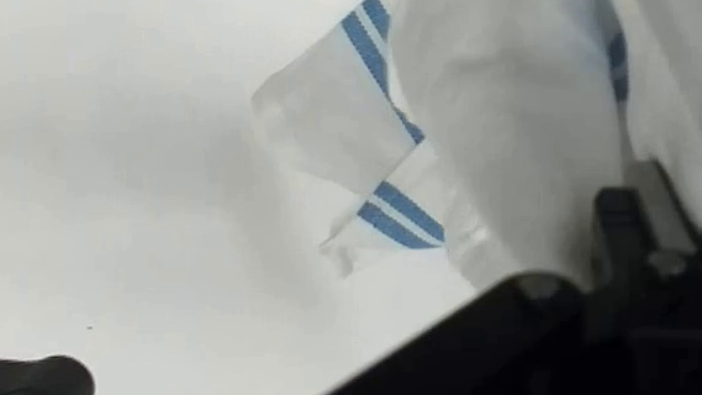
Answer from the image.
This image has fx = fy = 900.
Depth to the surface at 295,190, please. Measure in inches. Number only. 20.3
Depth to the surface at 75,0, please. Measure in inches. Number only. 19.9
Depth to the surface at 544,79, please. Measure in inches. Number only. 7.2
